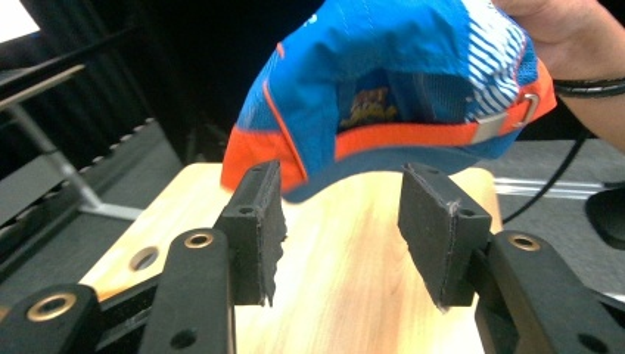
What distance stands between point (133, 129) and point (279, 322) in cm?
253.9

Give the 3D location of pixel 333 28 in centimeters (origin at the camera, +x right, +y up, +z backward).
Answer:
(0.9, 6.3, -13.5)

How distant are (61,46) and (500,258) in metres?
2.490

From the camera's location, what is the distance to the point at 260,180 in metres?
0.093

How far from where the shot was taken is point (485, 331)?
0.233 ft

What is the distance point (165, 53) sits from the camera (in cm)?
130.7

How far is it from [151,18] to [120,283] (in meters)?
1.125

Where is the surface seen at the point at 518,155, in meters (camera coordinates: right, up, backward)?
(1.024, 0.109, -1.585)

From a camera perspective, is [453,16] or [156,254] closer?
[453,16]

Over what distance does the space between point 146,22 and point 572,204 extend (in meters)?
1.859

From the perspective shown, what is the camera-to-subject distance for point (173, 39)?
1297 millimetres

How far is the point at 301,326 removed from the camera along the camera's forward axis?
369 mm

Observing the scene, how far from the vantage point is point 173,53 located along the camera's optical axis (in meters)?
1.325

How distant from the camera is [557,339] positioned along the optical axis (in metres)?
0.048

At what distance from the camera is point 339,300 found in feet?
1.261

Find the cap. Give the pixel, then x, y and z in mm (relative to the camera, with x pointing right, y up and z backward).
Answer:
[397, 81], at (38, 43, -145)

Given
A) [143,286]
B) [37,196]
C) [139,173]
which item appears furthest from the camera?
[139,173]

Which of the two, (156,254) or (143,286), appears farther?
(156,254)
